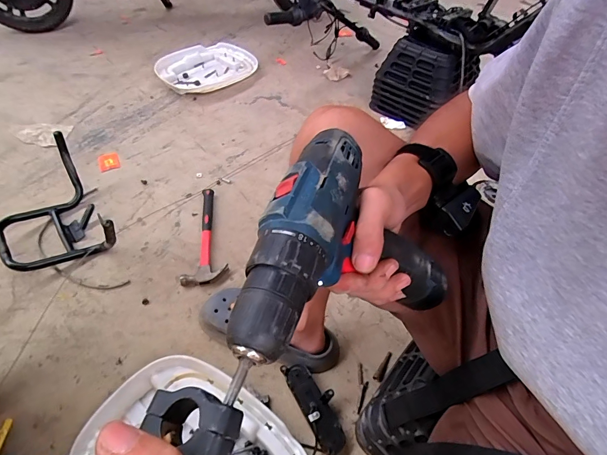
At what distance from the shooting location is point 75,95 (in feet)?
3.710

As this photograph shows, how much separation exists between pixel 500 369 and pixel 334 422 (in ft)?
1.122

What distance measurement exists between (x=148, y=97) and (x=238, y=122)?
318 mm

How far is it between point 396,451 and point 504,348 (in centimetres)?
28.5

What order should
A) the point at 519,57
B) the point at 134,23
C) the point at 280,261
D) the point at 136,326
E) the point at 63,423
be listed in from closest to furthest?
1. the point at 280,261
2. the point at 519,57
3. the point at 63,423
4. the point at 136,326
5. the point at 134,23

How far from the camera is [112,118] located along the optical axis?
106.9 cm

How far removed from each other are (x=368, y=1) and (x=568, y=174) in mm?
1086

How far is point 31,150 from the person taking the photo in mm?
956

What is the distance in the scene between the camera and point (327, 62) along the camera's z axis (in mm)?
1384

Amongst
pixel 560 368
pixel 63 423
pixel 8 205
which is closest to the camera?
pixel 560 368

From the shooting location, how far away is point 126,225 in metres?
0.823

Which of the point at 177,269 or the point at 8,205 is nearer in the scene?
the point at 177,269

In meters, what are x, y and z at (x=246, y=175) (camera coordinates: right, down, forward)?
(-0.158, -0.145, 0.961)

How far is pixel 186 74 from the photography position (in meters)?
1.236

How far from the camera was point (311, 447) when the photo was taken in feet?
1.877

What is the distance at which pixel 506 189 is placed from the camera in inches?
11.63

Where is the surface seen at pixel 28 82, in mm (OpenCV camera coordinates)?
(-923, -485, 1159)

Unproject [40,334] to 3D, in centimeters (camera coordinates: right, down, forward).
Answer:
(-50.2, 20.4, 65.9)

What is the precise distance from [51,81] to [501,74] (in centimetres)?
136.9

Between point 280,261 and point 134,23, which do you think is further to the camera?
point 134,23

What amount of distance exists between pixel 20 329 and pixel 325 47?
53.45 inches

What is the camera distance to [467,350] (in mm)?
368

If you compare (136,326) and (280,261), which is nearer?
(280,261)
